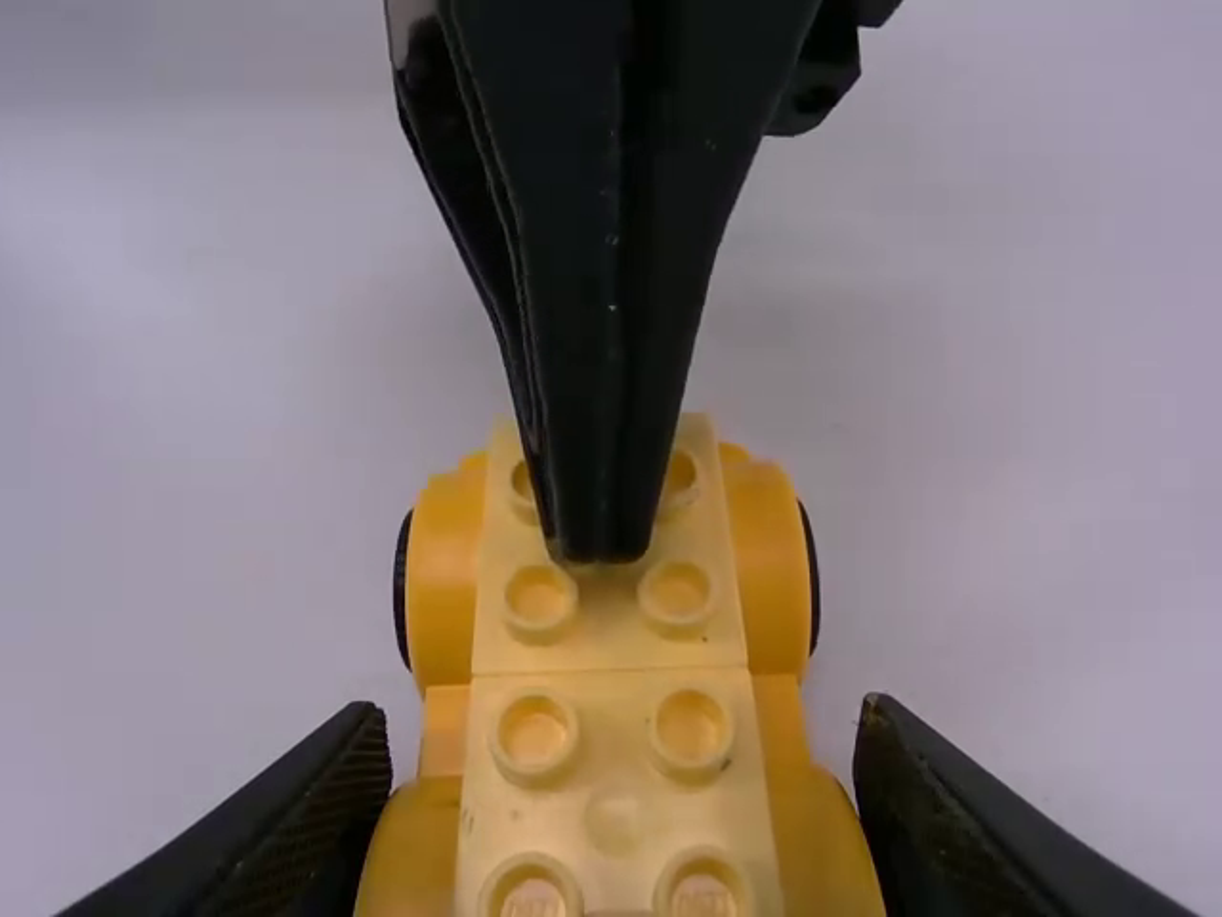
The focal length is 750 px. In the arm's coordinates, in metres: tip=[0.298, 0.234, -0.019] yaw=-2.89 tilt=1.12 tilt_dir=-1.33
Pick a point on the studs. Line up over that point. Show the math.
Studs: at (537, 598)
Where the gripper would land: (618, 741)
Gap right in the image ≈ -0.010 m
Gap up in the image ≈ 0.011 m
Image right, in the arm's axes = (cos(yaw), sin(yaw)) = (cos(-2.89), sin(-2.89)) = (-0.969, -0.249)
Image up, in the arm's axes = (-sin(yaw), cos(yaw)) = (0.249, -0.969)
Move = gap right × image right + gap up × image up = -0.010 × (-0.969, -0.249) + 0.011 × (0.249, -0.969) = (0.012, -0.008) m
Goal = tip + move = (0.298, 0.234) + (0.012, -0.008) = (0.310, 0.226) m
Length of the move = √(0.012² + (-0.008)²) = 0.014 m
Lined up to begin with (within 0.02 m)? 0.014 < 0.02, so yes
